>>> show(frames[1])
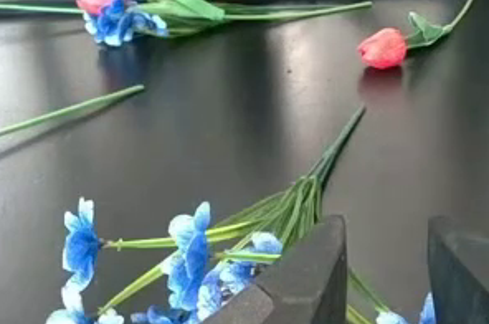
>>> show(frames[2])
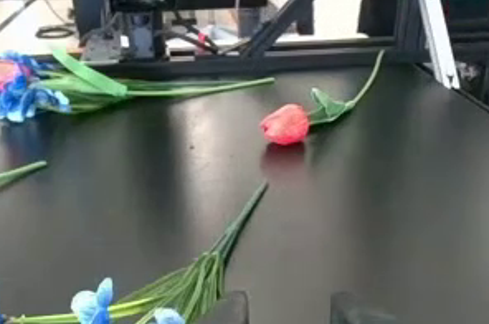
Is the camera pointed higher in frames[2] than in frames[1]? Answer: Yes
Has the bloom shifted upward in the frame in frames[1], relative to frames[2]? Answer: Yes
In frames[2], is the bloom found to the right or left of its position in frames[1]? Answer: Left
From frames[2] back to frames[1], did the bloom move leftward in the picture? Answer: No
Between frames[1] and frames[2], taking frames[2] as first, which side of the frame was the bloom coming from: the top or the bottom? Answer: The bottom
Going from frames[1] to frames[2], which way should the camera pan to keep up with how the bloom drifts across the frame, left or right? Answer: Left
